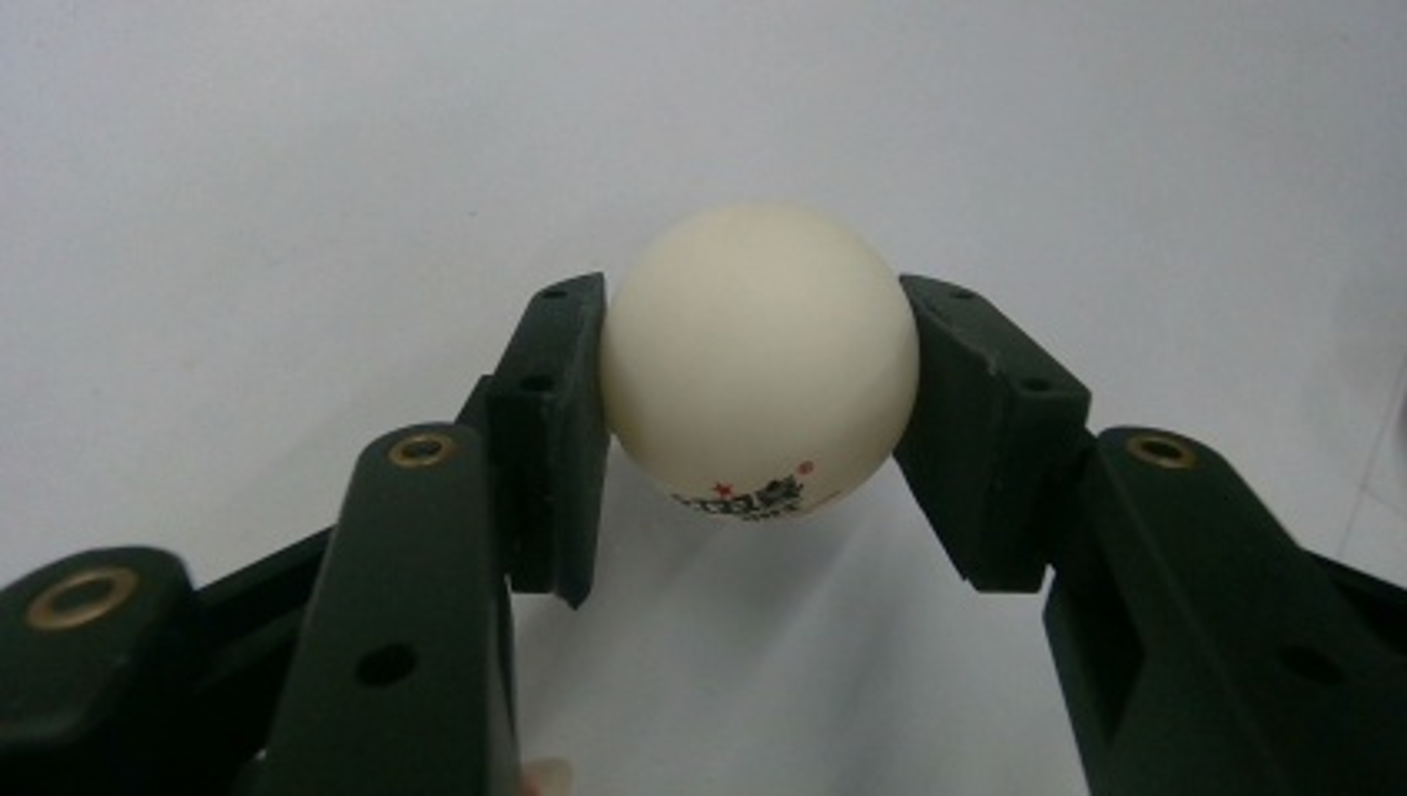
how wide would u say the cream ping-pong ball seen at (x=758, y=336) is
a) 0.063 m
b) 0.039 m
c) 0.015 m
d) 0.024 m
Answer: b)
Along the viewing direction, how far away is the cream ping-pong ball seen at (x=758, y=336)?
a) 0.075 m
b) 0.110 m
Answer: a)
